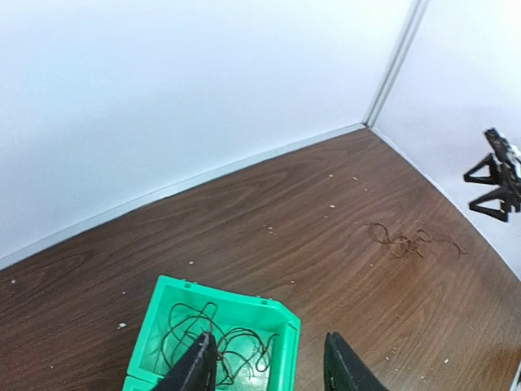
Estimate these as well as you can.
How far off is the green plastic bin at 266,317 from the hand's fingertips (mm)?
~237 mm
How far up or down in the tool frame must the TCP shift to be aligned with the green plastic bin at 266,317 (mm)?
down: 168 mm
